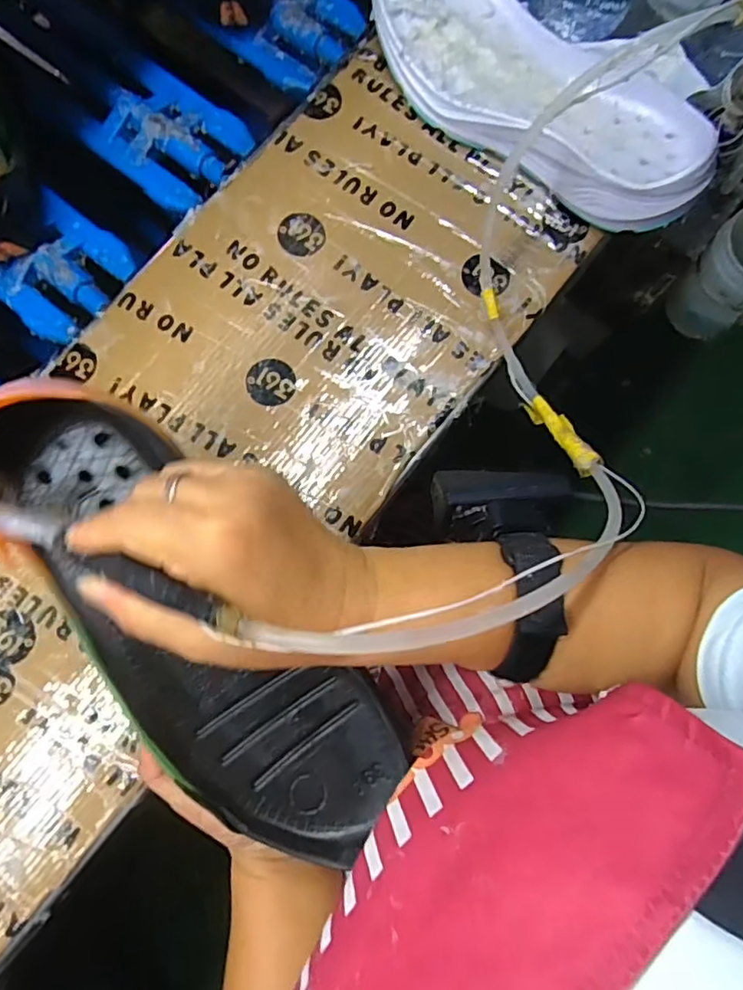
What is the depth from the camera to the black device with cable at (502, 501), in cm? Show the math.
Edges: (430, 495), (573, 495)
Actual size parallel to the image plane ≈ 7.4 cm
Size in pixels = 573 - 430 = 143 px
Focal length ≈ 590 px
Distance from the camera = focal length * actual size / size in pixels = 590 * 7.4 / 143 = 30.5 cm
